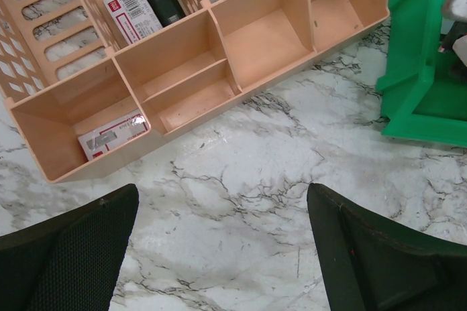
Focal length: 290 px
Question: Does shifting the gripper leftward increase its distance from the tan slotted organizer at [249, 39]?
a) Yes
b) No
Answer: a

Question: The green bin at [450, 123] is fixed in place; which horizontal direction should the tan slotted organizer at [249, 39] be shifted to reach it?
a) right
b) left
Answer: a

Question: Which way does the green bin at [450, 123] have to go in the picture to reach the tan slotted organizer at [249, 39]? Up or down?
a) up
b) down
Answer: a

